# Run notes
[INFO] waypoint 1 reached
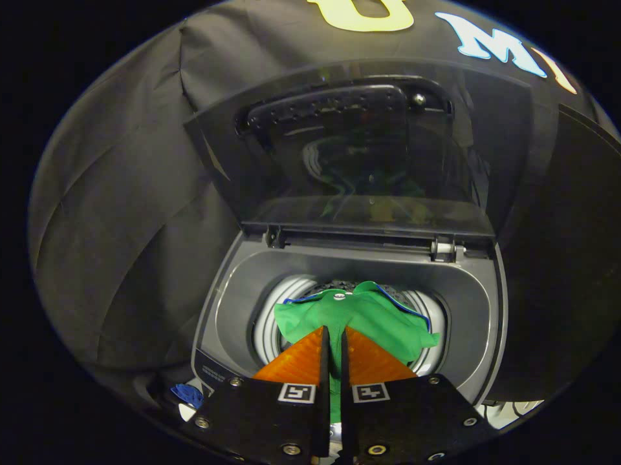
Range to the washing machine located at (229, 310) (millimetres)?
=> Estimated at 258mm.
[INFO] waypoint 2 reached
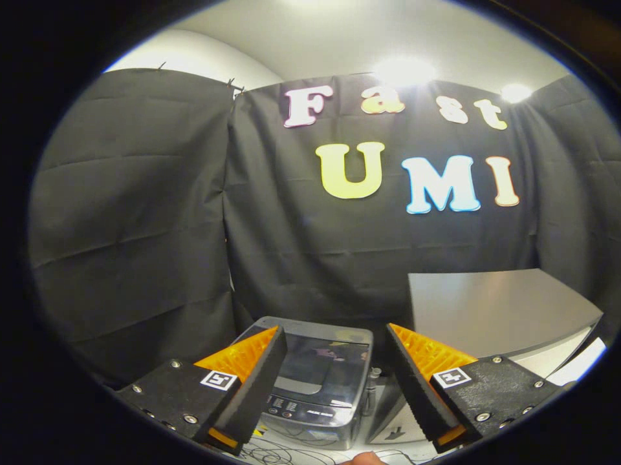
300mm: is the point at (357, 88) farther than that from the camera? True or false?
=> True
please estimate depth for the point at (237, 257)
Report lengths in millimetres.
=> Around 918mm.
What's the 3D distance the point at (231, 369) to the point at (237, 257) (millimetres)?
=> Around 889mm, point to point.
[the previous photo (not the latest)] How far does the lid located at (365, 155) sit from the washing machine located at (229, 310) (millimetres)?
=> That's roughly 281mm.
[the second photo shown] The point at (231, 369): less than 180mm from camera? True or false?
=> True
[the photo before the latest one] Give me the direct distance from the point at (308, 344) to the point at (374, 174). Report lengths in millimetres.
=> Looks like 193mm.
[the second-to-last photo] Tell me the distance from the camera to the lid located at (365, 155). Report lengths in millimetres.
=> That's 192mm.
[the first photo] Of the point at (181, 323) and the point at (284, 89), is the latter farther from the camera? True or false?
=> False
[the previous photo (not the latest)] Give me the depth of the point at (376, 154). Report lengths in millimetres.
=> 186mm from the camera.
